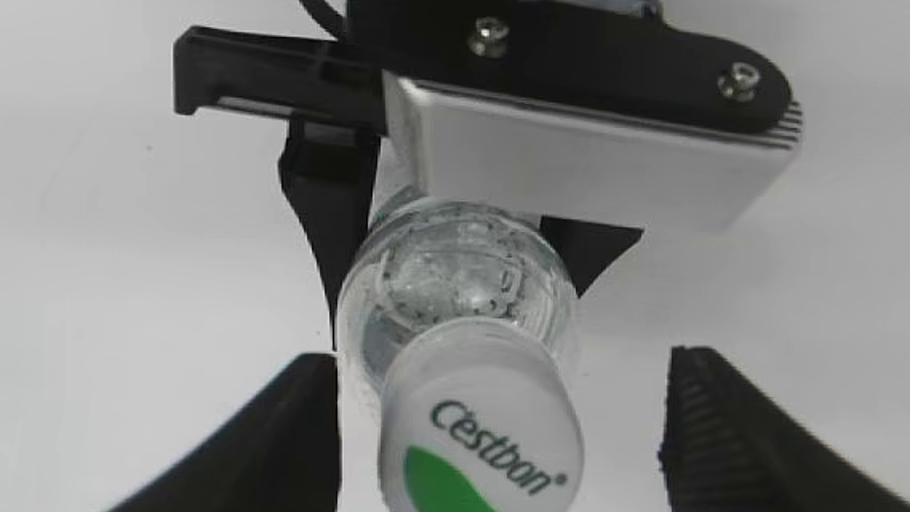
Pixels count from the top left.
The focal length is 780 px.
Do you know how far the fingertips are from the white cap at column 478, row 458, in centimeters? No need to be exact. 1 cm
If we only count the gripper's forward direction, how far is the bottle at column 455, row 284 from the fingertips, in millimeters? 55 mm
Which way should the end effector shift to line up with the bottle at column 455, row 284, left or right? left
